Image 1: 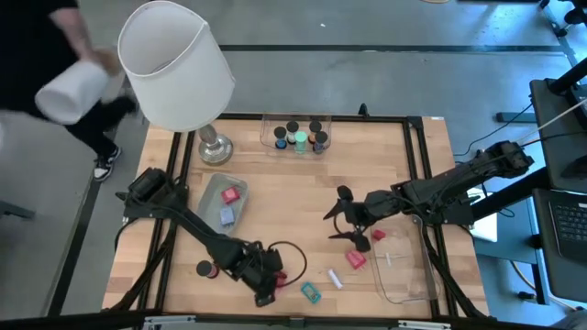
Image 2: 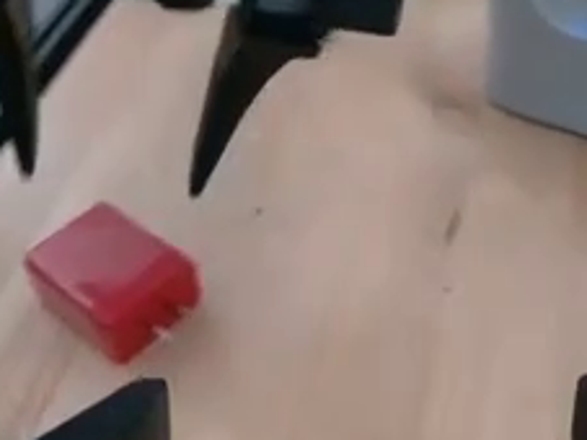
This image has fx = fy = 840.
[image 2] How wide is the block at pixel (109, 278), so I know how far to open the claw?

Approx. 2.4 in

